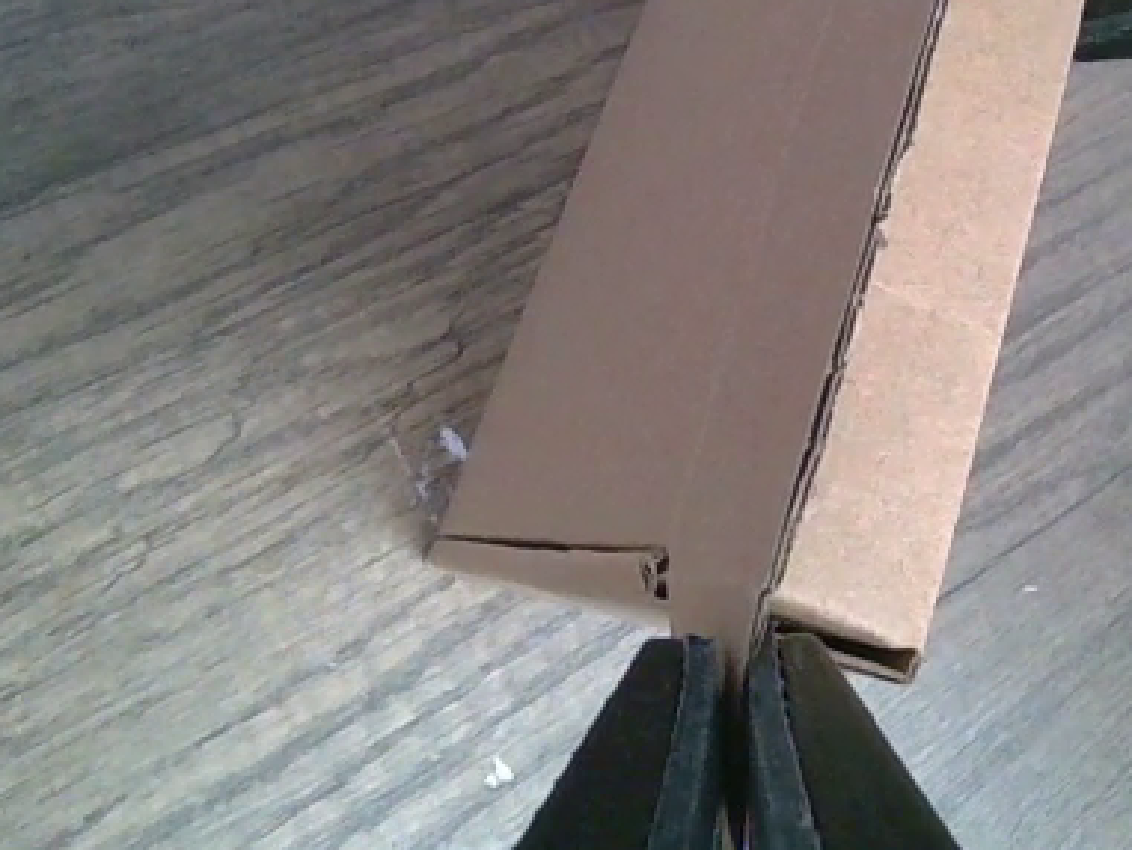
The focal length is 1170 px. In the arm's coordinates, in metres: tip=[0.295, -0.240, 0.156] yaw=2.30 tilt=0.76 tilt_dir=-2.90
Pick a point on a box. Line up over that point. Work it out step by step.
Box: at (729, 432)
Spot straight below the gripper: (426, 613)
Error right in the picture ≈ 0.009 m
Error up in the picture ≈ 0.024 m
Picture right, in the arm's axes = (cos(yaw), sin(yaw)) = (cos(2.30), sin(2.30)) = (-0.666, 0.746)
Picture up, in the arm's axes = (-sin(yaw), cos(yaw)) = (-0.746, -0.666)
Move = error right × picture right + error up × picture up = 0.009 × (-0.666, 0.746) + 0.024 × (-0.746, -0.666) = (-0.024, -0.009) m
Goal = tip + move = (0.295, -0.240) + (-0.024, -0.009) = (0.271, -0.249) m
Distance to move = √((-0.024)² + (-0.009)²) = 0.026 m
Lined up before the move (within 0.02 m)? 0.026 ≥ 0.02, so no
